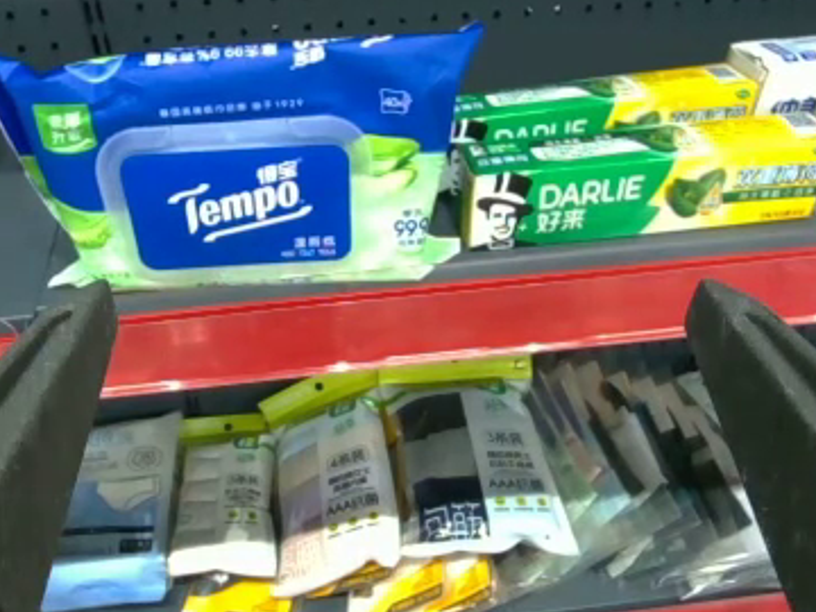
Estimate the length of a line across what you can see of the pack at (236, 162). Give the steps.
Actual size ≈ 18.8 cm
Edge pixels: (29, 174), (446, 151)
Size in the image = √((446 − 29)² + (174 − 151)²) = 418 px
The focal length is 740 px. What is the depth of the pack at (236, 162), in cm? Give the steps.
Distance = focal length × actual size / size in the image = 740 × 18.8 / 418 = 33.3 cm
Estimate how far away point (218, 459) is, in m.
0.77
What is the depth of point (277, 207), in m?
0.34
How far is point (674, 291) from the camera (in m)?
0.41
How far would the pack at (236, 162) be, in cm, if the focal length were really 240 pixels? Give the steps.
Distance = focal length × actual size / size in the image = 240 × 18.8 / 418 = 10.8 cm
